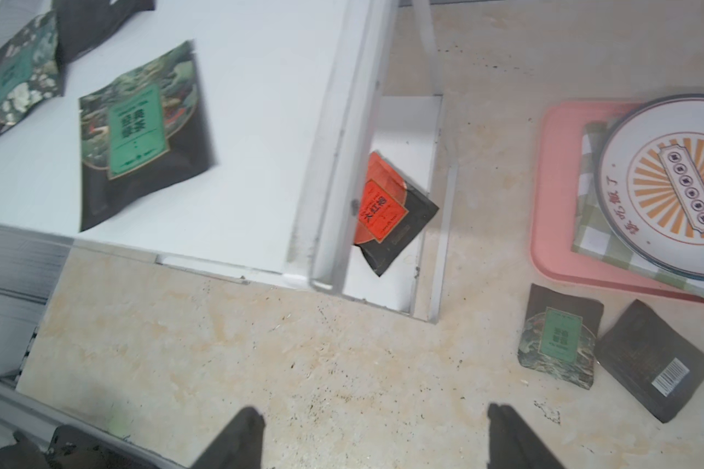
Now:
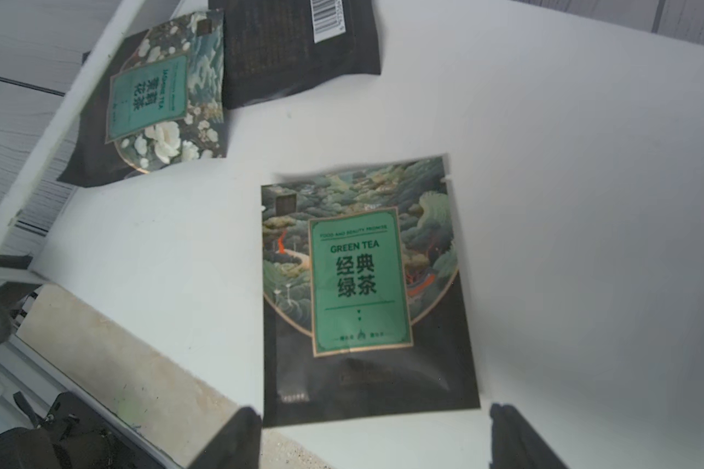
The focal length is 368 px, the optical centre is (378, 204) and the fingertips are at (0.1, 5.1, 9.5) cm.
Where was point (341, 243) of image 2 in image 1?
[125, 110]
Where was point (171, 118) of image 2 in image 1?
[22, 81]
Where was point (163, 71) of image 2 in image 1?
[18, 57]
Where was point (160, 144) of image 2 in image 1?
[17, 100]
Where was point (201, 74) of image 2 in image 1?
[42, 49]
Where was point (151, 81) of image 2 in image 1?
[12, 66]
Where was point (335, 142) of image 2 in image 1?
[127, 58]
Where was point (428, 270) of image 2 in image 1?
[180, 106]
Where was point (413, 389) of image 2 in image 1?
[172, 172]
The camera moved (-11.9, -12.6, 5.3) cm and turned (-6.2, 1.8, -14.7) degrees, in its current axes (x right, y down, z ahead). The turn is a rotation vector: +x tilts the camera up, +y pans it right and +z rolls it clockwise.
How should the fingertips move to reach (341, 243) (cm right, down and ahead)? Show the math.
Same point in image 1: (125, 110)
Lens distortion: small
Without the rotation = (125, 110) rotated by (6.2, -1.8, 14.7) degrees = (136, -4)
Shift in y = -4 - 243 = -247 px
Pixels from centre = -4 - 204 = -208 px
Depth = (focal length * move down - pixels from centre * move ahead) / shift = (368 * (-12.6) - (-208) * 5.3) / (-247) = (-4636.8 - (-1102.4)) / (-247) = -3534.4 / (-247) = 14.3 cm
Right of the camera = (x - centre x) * depth / focal length = (341 - 378) * 14.3 / 368 = -1.4 cm
Down from the camera = (y - centre y) * depth / focal length = (243 - 204) * 14.3 / 368 = 1.5 cm
Offset = (right, down, depth) - fingertips = (-1.4, 1.5, 14.3) - (0.1, 5.1, 9.5) = (-1.5, -3.6, 4.8) cm
Would closing now pinch that exact spot? no
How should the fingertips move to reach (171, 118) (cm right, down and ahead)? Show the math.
Same point in image 1: (22, 81)
Lens distortion: small
Without the rotation = (22, 81) rotated by (6.2, -1.8, 14.7) degrees = (30, -67)
Shift in y = -67 - 118 = -185 px
Pixels from centre = -67 - 204 = -271 px
Depth = (focal length * move down - pixels from centre * move ahead) / shift = (368 * (-12.6) - (-271) * 5.3) / (-185) = (-4636.8 - (-1436.3)) / (-185) = -3200.5 / (-185) = 17.3 cm
Right of the camera ≈ -9.7 cm
Down from the camera ≈ -3.8 cm
Offset = (right, down, depth) - fingertips = (-9.7, -3.8, 17.3) - (0.1, 5.1, 9.5) = (-9.8, -8.9, 7.8) cm
Would closing now pinch that exact spot? no
